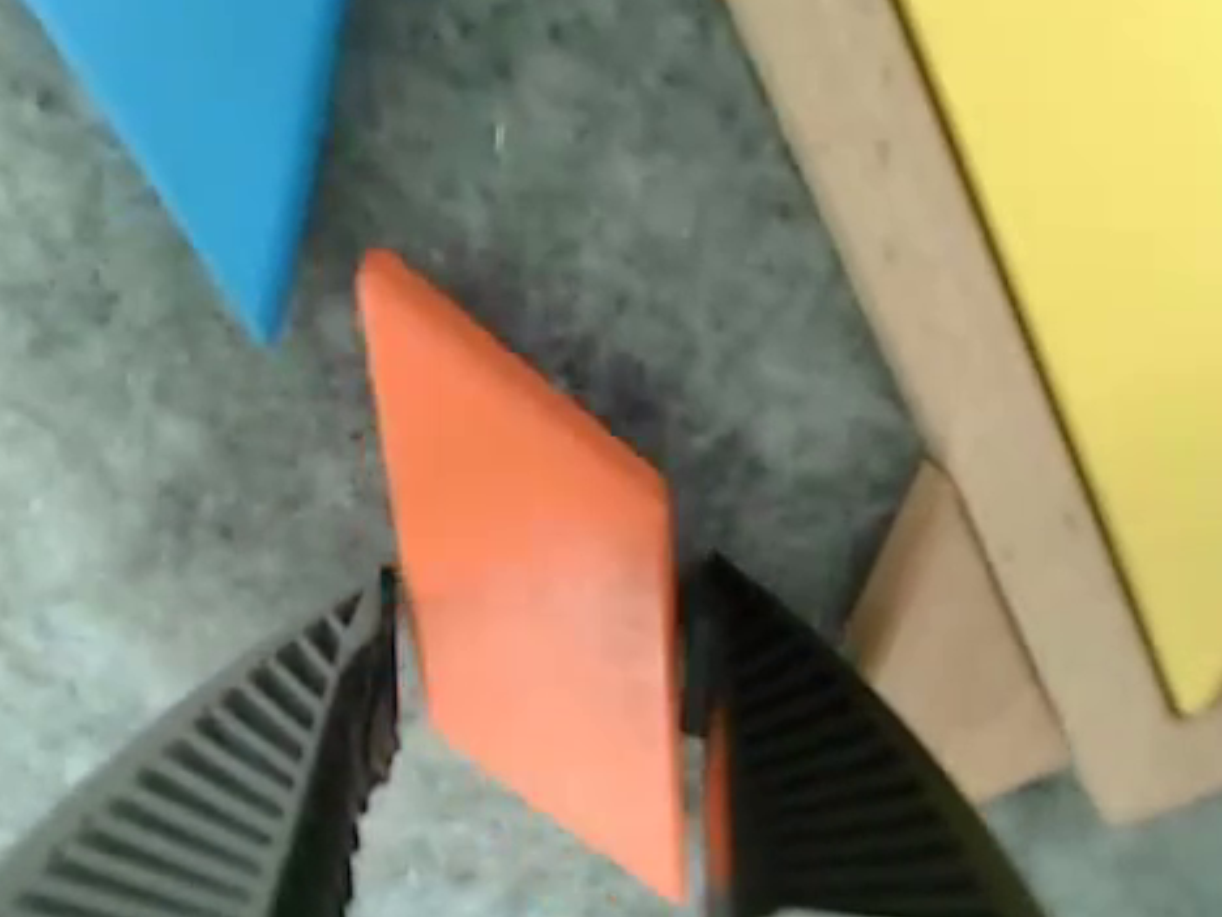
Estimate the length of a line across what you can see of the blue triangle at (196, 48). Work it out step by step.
Actual size ≈ 2.2 cm
Edge pixels: (33, 15), (332, 76)
Apparent size = √((332 - 33)² + (76 - 15)²) = 305 px
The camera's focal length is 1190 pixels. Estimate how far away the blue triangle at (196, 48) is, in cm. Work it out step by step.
Distance = focal length · actual size / apparent size = 1190 · 2.2 / 305 = 8.6 cm
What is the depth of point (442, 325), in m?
0.098
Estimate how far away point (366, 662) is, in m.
0.105
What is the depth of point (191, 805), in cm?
8.9
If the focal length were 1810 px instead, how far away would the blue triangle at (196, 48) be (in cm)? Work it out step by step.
Distance = focal length · actual size / apparent size = 1810 · 2.2 / 305 = 13.1 cm
